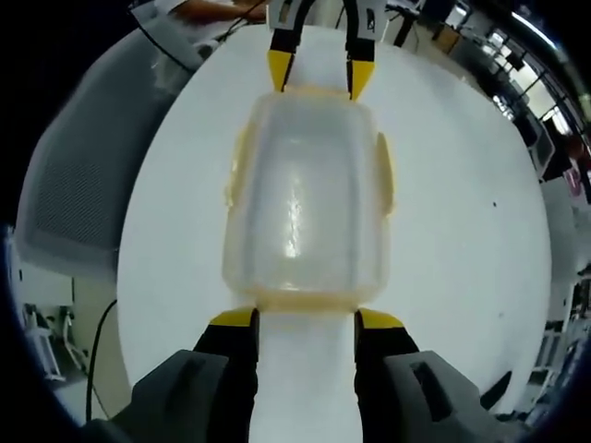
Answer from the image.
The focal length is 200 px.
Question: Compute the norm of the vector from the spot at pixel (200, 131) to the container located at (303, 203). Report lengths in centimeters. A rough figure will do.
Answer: 17

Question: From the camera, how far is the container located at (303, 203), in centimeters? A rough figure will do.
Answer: 20

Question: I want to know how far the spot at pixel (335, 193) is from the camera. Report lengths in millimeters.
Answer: 202

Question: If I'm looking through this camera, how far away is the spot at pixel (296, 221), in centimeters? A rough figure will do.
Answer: 19

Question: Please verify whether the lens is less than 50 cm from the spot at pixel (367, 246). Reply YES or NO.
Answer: YES

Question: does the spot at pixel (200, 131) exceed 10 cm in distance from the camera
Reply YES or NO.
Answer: YES

